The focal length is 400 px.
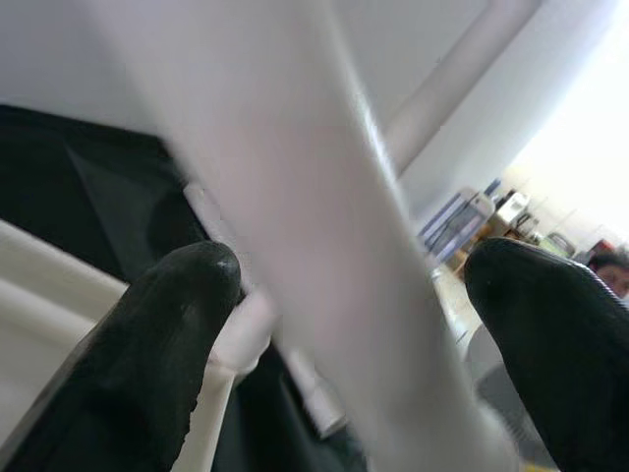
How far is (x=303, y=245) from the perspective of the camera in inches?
3.27

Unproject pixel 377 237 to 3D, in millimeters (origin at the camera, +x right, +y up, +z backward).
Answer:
(12, -1, -82)

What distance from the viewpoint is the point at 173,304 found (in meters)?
0.069

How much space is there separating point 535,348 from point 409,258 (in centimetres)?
2.9

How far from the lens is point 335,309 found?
8.4 cm

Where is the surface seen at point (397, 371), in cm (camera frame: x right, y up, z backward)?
(1.7, -2.9, -8.6)

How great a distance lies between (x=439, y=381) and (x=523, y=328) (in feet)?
0.072

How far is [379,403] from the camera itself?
0.291ft

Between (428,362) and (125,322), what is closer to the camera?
(125,322)

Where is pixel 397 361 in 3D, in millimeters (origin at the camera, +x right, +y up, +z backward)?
(17, -27, -85)

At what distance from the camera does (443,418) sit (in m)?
0.089

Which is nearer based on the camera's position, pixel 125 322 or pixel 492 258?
pixel 125 322

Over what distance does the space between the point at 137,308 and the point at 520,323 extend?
0.229ft

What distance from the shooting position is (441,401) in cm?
8.8

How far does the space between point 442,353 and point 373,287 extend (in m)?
0.023

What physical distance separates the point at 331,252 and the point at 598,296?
0.156 ft

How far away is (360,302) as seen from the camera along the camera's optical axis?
83 millimetres

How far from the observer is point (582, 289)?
0.227 ft

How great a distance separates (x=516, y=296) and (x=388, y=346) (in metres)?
0.027

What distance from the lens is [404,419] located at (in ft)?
0.292
